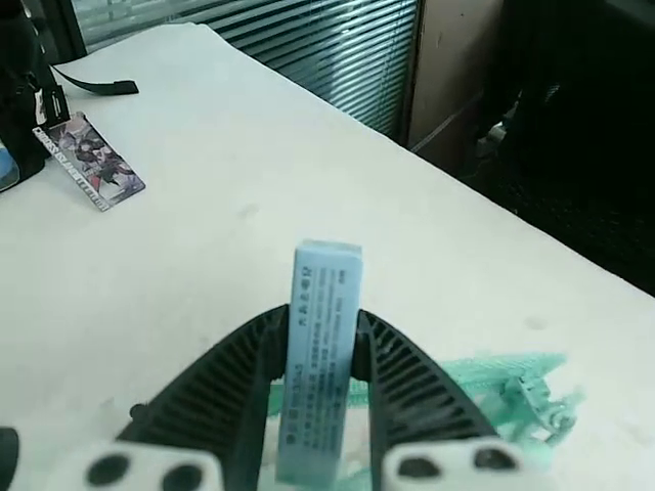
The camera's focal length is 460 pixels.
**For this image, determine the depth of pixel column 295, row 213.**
41.2 centimetres.

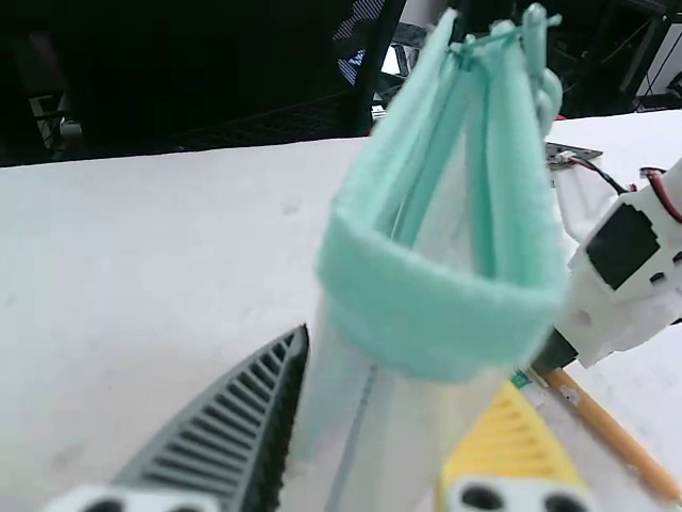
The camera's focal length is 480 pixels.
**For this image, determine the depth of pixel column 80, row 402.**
24.6 centimetres.

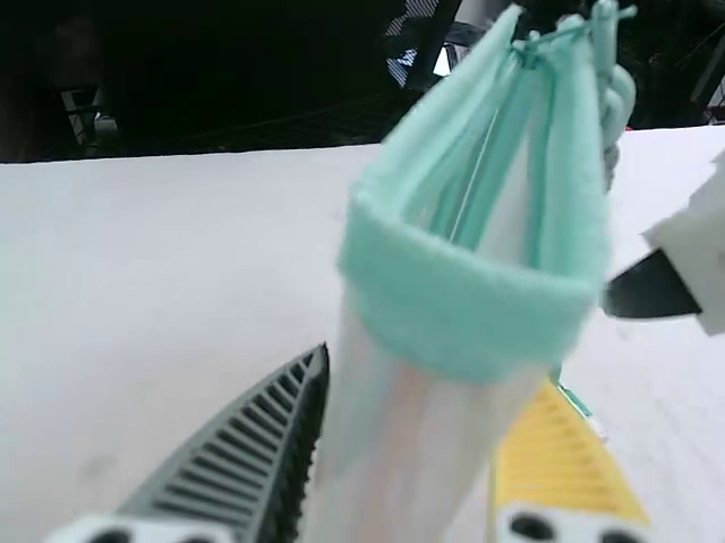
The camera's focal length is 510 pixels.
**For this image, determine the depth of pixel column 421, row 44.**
68.5 centimetres.

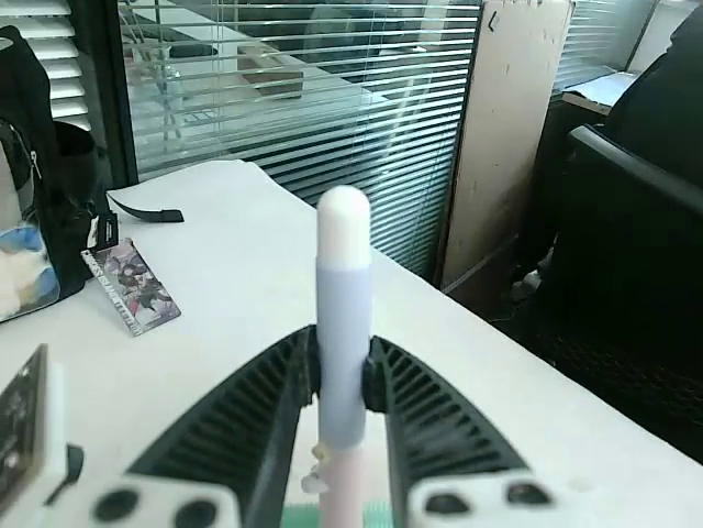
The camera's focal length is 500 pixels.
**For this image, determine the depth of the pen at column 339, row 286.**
12.2 centimetres.

